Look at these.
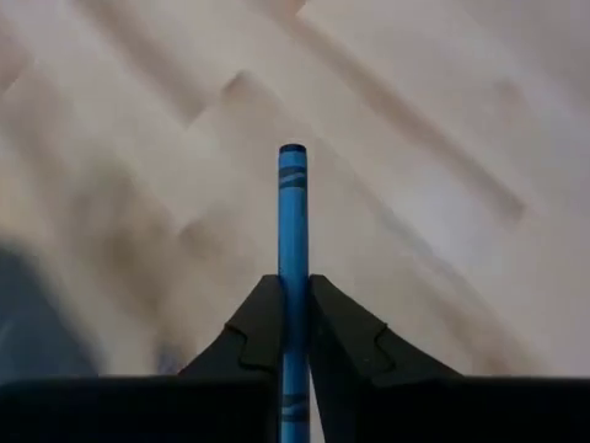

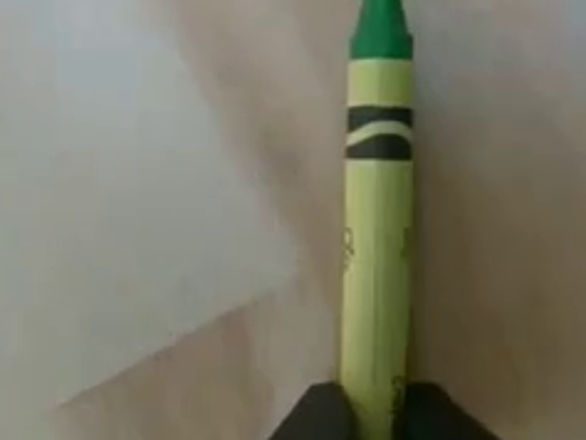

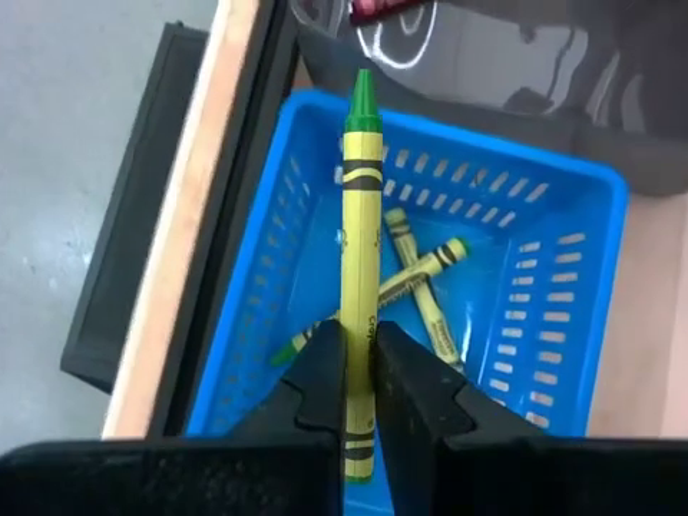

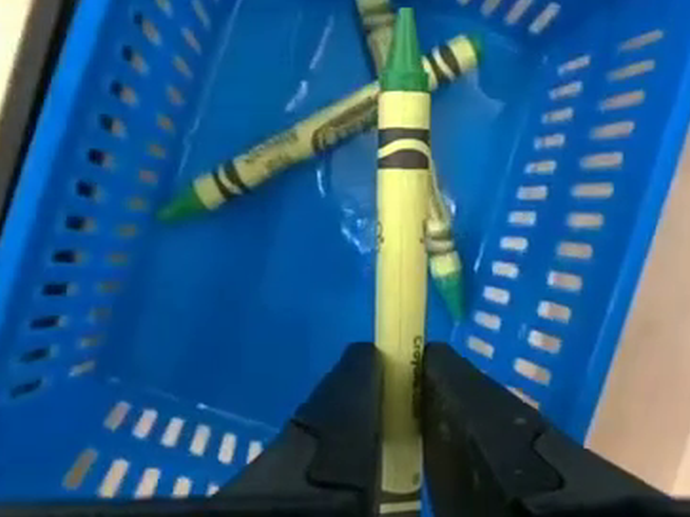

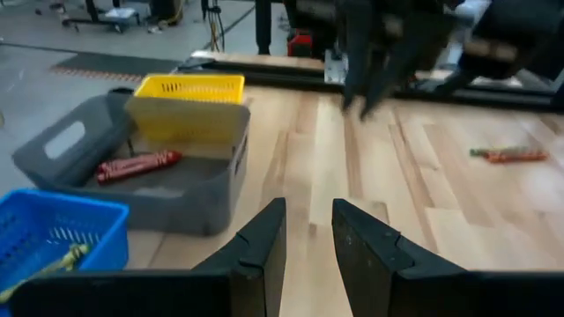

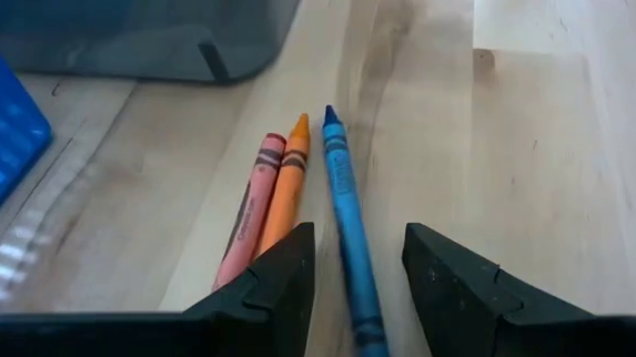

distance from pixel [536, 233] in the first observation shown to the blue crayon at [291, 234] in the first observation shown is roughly 13.7 cm
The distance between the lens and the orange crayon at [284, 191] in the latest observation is 11.5 cm.
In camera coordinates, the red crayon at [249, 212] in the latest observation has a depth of 11.3 cm.
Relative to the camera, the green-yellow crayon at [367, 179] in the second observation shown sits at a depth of 9.6 cm.
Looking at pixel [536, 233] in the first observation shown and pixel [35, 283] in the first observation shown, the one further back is pixel [35, 283] in the first observation shown.
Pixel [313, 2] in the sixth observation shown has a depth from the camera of 17.6 cm.
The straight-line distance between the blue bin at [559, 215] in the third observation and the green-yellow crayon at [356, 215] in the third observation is 10.8 cm.
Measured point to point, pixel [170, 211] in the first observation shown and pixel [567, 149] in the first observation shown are 19.9 cm apart.
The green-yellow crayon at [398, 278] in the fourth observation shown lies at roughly 9.8 cm from the camera.
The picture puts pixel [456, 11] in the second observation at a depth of 10.4 cm.
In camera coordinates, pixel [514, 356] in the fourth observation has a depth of 14.4 cm.
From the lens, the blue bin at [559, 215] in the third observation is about 17.4 cm away.
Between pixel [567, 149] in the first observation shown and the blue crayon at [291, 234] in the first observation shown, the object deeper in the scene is pixel [567, 149] in the first observation shown.
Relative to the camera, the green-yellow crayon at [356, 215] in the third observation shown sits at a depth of 9.8 cm.
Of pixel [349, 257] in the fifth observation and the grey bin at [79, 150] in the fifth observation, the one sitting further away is the grey bin at [79, 150] in the fifth observation.
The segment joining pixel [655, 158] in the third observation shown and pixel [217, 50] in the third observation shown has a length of 18.0 cm.
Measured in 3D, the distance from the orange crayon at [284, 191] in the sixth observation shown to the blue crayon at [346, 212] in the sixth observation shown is 2.1 cm.
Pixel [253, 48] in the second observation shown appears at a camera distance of 10.7 cm.
